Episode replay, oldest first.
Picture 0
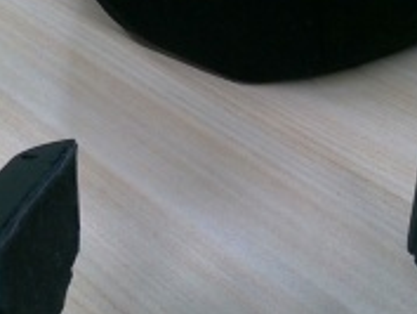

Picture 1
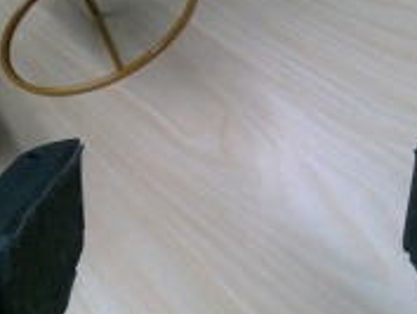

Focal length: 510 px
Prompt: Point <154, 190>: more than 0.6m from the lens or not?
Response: no

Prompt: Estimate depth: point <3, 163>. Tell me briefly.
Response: Close to 0.320m.

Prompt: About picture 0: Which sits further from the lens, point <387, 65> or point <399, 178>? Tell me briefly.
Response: Point <387, 65> is further.

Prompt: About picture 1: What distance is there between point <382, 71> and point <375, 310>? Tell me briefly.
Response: My estimate is 0.127m.

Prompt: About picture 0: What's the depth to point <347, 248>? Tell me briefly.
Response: That's 0.132m.

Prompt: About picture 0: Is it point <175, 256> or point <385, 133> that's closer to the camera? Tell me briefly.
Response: Pretty sure it's point <175, 256>.

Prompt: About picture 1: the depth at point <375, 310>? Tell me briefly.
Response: Somewhere near 0.208m.

